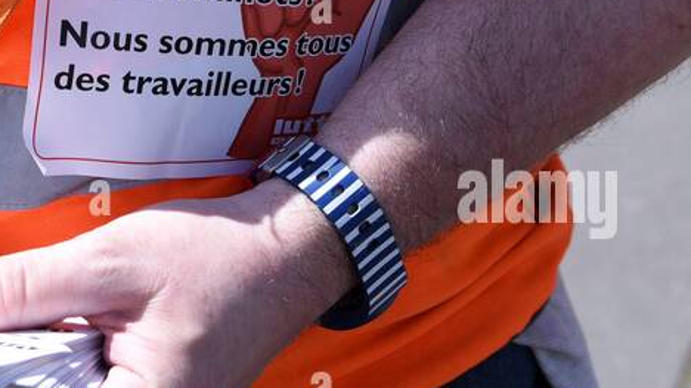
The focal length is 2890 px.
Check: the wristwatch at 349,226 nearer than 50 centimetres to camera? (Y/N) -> N
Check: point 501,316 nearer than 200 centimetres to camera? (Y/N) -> Y
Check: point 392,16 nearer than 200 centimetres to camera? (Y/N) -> Y
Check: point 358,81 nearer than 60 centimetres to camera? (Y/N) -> N
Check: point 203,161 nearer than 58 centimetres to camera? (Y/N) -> N
